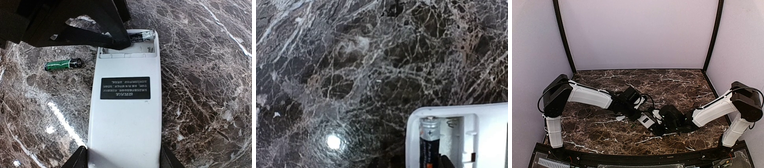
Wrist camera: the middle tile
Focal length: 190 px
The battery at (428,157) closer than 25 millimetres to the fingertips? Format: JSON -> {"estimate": true}
